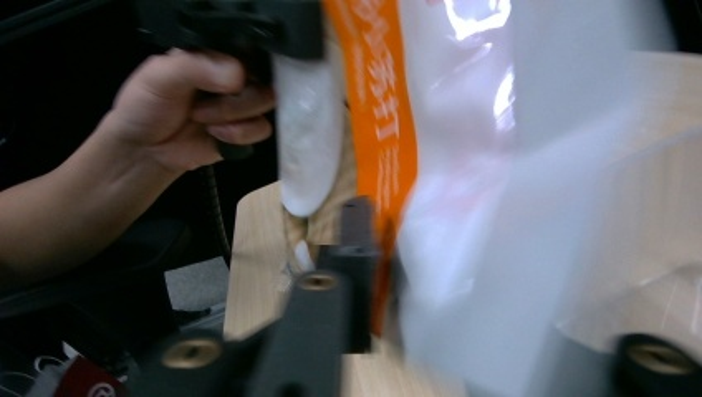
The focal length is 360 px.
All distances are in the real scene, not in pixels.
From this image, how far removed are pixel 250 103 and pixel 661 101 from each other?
16.51 inches

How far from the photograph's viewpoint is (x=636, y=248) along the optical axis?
0.216 metres

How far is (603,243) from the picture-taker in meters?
0.207

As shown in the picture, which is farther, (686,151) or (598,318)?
(598,318)

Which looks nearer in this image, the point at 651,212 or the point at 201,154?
the point at 651,212

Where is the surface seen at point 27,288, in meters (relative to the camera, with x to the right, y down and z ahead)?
(-0.351, 0.098, 0.389)

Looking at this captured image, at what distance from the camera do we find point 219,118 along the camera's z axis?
0.229 m

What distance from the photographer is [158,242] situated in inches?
15.37

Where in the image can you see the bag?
(389,124)

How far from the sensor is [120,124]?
0.242 m

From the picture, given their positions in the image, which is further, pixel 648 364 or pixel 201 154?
pixel 201 154

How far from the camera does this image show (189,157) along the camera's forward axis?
0.259 meters

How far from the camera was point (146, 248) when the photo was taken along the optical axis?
38.5 cm

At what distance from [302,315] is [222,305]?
138.6 cm

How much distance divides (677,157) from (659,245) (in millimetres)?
59

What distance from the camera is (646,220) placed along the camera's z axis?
0.680 ft

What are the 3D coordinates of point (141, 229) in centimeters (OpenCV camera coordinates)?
(-24.0, 3.5, 41.1)

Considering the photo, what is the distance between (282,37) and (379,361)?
20.5 centimetres
